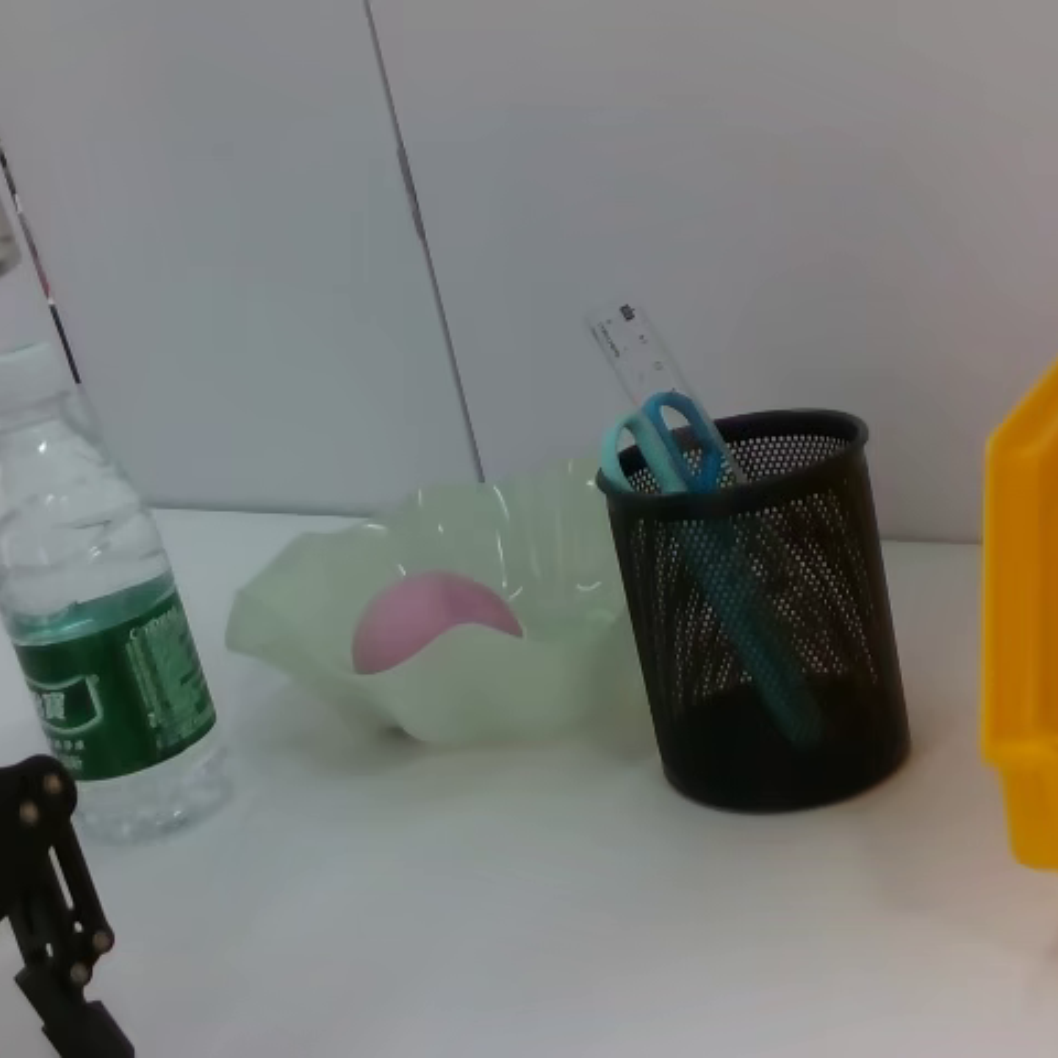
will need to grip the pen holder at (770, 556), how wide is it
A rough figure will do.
Approx. 0.08 m.
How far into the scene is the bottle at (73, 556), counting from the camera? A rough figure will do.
Approx. 0.46 m.
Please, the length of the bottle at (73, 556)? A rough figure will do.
Approx. 0.18 m.
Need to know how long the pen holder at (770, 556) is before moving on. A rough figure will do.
Approx. 0.13 m.
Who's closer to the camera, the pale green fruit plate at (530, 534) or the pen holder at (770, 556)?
The pen holder.
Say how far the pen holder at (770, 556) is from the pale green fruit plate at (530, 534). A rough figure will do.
Approx. 0.26 m.
